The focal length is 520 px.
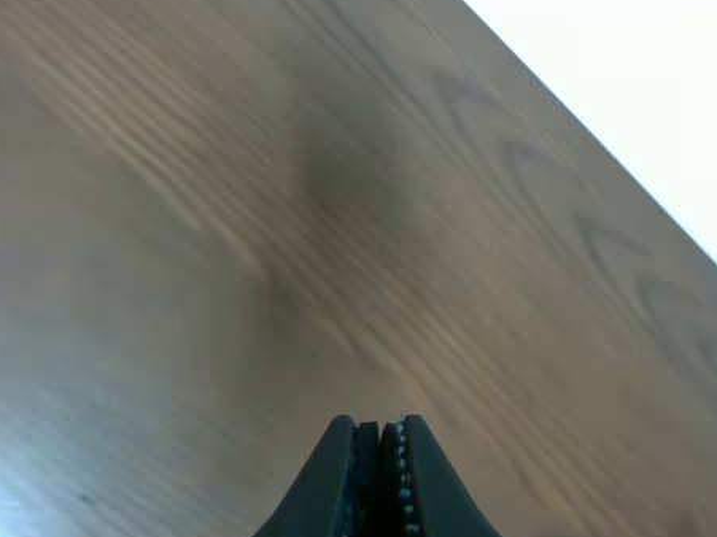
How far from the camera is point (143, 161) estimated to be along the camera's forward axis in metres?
0.354

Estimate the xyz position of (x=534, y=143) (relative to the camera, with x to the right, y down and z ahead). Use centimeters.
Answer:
(17.4, -12.3, 50.1)

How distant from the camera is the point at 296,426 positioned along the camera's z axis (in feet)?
1.170

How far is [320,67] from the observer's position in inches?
16.70

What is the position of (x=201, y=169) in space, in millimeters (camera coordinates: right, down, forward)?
(-111, -70, 368)

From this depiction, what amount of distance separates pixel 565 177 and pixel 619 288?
0.124 metres

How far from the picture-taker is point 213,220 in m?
0.364

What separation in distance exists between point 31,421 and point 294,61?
31.1 centimetres

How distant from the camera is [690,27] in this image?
40.9 centimetres

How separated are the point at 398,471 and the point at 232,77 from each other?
37.4 centimetres

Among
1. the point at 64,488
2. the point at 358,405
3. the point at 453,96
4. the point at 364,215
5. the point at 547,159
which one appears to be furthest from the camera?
the point at 547,159

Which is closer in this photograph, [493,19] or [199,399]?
[199,399]

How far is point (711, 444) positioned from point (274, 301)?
47.1 centimetres

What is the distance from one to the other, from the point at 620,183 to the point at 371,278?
320 millimetres

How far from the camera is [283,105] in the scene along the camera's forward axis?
0.404 m

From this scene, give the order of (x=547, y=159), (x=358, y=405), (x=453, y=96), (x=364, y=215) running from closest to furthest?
(x=358, y=405), (x=364, y=215), (x=453, y=96), (x=547, y=159)

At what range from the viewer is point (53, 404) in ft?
1.002

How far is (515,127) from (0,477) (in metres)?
0.478

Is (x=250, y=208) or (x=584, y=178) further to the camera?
(x=584, y=178)

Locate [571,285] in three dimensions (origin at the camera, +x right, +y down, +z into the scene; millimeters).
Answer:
(202, 16, 481)

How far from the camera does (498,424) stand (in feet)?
1.371

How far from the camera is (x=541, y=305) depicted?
0.462 meters
